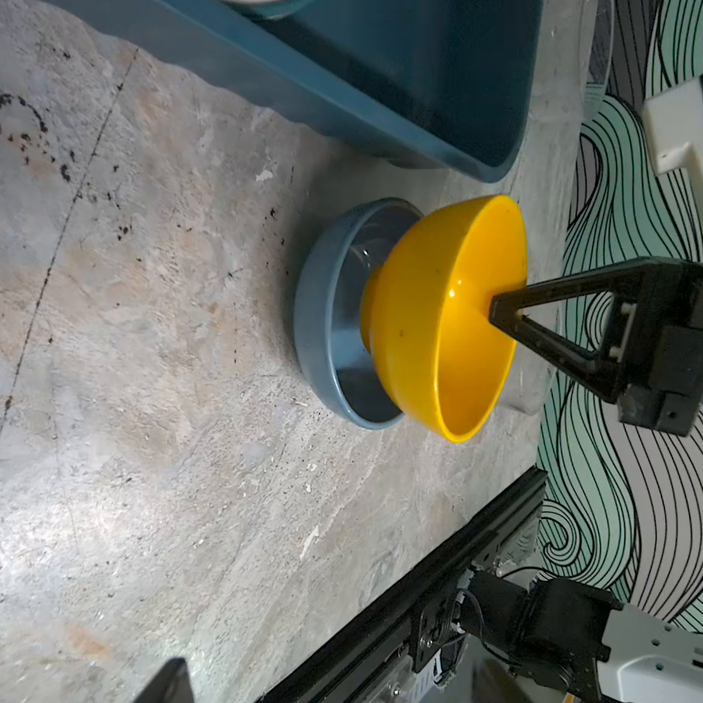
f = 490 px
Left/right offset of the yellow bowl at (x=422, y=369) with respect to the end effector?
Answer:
1.7 in to the right or so.
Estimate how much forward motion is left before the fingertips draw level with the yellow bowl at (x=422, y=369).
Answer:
About 5.6 in, forward only.
